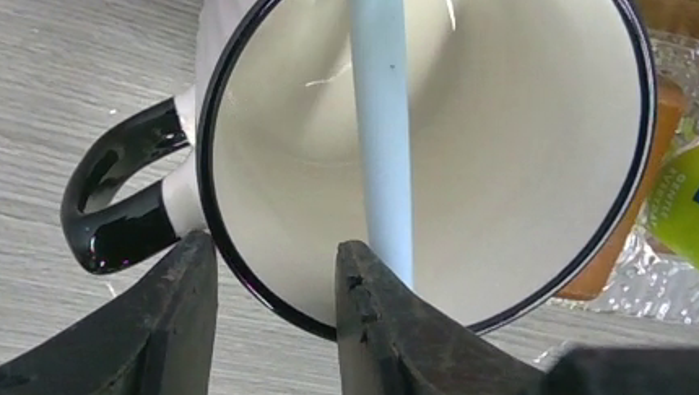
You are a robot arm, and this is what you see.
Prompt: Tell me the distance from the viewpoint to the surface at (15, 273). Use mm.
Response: 255mm

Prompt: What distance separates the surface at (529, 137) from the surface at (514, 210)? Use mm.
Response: 18mm

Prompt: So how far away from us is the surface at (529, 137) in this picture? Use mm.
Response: 171mm

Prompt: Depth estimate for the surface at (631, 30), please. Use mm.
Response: 135mm

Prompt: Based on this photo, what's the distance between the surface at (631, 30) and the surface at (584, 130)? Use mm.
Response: 27mm

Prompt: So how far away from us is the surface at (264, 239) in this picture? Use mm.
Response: 148mm

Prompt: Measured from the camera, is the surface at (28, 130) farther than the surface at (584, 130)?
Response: Yes

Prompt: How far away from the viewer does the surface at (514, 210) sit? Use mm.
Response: 167mm

